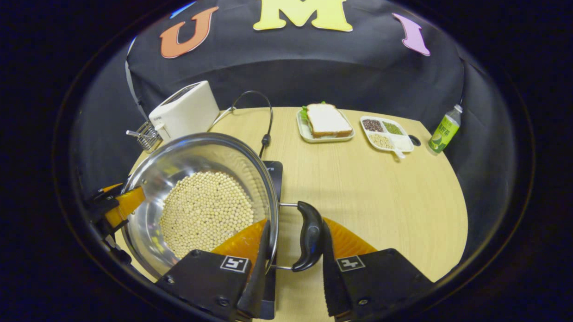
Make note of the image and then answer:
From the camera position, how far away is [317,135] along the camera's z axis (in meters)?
0.35

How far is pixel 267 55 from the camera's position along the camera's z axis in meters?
0.40

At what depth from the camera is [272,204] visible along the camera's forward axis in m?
0.13

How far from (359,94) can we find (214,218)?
0.67 m

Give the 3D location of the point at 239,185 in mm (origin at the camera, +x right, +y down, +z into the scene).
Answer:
(-69, 40, 210)

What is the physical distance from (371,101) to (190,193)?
2.366ft

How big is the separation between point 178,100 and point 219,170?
25.2 cm

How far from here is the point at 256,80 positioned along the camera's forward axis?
48.9 cm

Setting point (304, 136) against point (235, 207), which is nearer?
point (235, 207)

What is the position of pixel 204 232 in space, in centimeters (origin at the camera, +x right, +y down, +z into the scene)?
(-12.0, 11.7, 16.8)

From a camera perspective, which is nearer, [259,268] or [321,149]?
[259,268]

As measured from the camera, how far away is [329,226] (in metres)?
0.12

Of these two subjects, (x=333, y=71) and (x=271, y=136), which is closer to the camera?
(x=271, y=136)

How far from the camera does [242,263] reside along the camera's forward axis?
61mm

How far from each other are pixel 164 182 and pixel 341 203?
0.34 metres

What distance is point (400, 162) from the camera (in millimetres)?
307

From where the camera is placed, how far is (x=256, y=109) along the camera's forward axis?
49.4cm

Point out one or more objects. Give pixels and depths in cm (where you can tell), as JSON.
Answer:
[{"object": "plate", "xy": [308, 135], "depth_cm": 37.7}, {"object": "divided dish", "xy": [387, 132], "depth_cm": 36.3}, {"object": "bench", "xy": [364, 187], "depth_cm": 27.8}, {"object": "green bottle", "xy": [443, 129]}]
